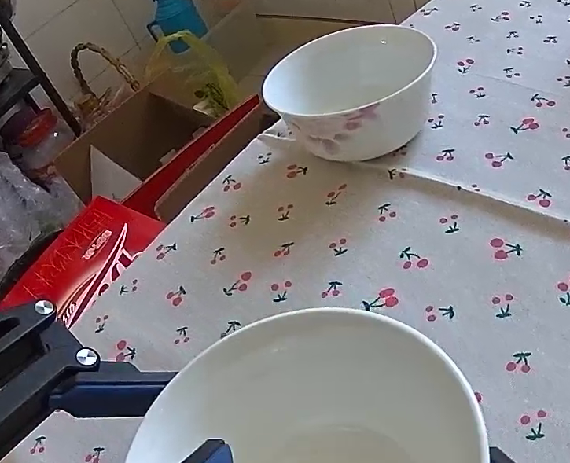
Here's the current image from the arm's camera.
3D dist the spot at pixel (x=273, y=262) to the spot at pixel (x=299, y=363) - 16.4 centimetres.
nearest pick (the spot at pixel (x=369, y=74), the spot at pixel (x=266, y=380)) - The spot at pixel (x=266, y=380).
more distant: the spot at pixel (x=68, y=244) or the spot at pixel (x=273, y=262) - The spot at pixel (x=68, y=244).
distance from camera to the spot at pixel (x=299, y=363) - 17.2 centimetres.
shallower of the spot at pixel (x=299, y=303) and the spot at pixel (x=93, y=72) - The spot at pixel (x=299, y=303).
